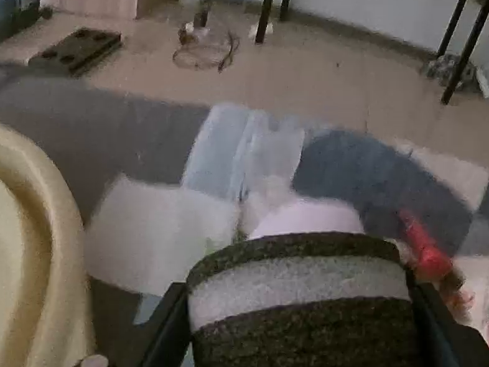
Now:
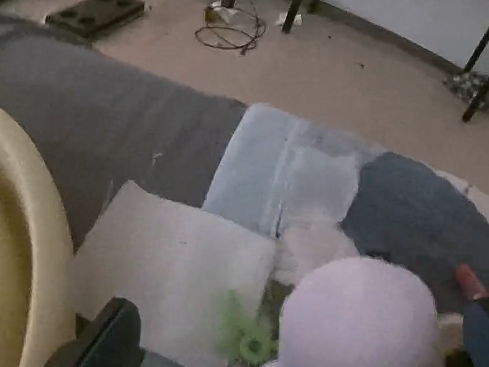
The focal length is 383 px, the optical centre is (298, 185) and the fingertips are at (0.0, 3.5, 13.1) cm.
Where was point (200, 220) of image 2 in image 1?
[179, 197]
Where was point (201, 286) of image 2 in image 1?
[184, 243]
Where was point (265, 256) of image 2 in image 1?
[232, 216]
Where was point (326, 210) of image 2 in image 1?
[279, 177]
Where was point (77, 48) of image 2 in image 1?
[64, 81]
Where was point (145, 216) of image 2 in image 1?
[135, 199]
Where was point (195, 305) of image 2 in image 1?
[180, 257]
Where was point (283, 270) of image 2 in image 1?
[247, 224]
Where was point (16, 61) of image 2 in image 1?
[15, 96]
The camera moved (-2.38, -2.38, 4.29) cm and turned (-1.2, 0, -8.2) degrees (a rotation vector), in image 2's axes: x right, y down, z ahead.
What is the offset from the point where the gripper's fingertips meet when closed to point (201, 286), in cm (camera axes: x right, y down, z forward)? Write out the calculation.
Match in image 1: (184, 243)
Lens distortion: small
Corrected for the turn = (184, 243) rotated by (1.2, 0, 8.2) degrees = (178, 218)
Parallax in y = 218 - 286 = -68 px
Pixels from centre = 218 - 185 = 33 px
Depth = (focal length * move down - pixels from centre * move ahead) / parallax = (383 * (-2.38) - 33 * 4.29) / (-68) = (-911.54 - 141.57) / (-68) = -1053.11 / (-68) = 15.5 cm
Right of the camera: about -4.1 cm
Down from the camera: about 4.2 cm
Offset = (right, down, depth) - fingertips = (-4.1, 4.2, 15.5) - (0.0, 3.5, 13.1) = (-4.1, 0.7, 2.4) cm
Would closing now pinch that exact spot? no
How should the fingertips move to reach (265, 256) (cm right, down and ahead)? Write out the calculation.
Match in image 1: (232, 216)
Lens distortion: small
Corrected for the turn = (232, 216) rotated by (1.2, 0, 8.2) degrees = (229, 198)
Parallax in y = 198 - 256 = -58 px
Pixels from centre = 198 - 185 = 13 px
Depth = (focal length * move down - pixels from centre * move ahead) / parallax = (383 * (-2.38) - 13 * 4.29) / (-58) = (-911.54 - 55.77) / (-58) = -967.31 / (-58) = 16.7 cm
Right of the camera = (x - centre x) * depth / focal length = (265 - 298) * 16.7 / 383 = -1.4 cm
Down from the camera = (y - centre y) * depth / focal length = (256 - 185) * 16.7 / 383 = 3.1 cm
Offset = (right, down, depth) - fingertips = (-1.4, 3.1, 16.7) - (0.0, 3.5, 13.1) = (-1.4, -0.4, 3.6) cm
Would closing now pinch that exact spot? no
